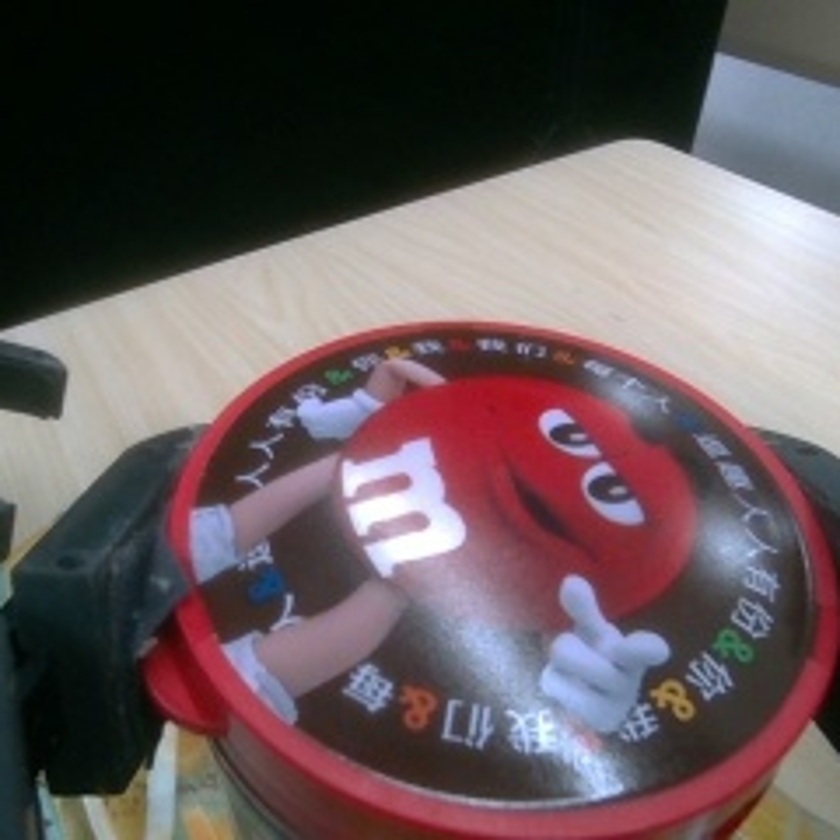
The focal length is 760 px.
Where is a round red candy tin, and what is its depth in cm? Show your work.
Location: (498, 645)
Edges: (195, 576), (836, 586)
Apparent size = √((836 - 195)² + (586 - 576)²) = 641 px
True size ≈ 6.2 cm
Distance from the camera = focal length × true size / apparent size = 760 × 6.2 / 641 = 7.4 cm
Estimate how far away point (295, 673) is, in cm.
6.5
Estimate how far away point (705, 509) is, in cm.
8.0
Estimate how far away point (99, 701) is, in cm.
6.8
